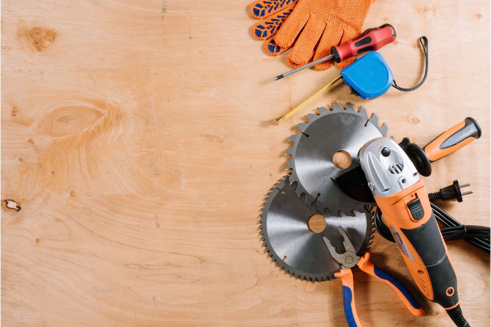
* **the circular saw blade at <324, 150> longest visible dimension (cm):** 17.6
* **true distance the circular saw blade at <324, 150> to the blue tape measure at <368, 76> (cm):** 13.9
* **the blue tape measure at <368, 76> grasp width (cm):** 7.9
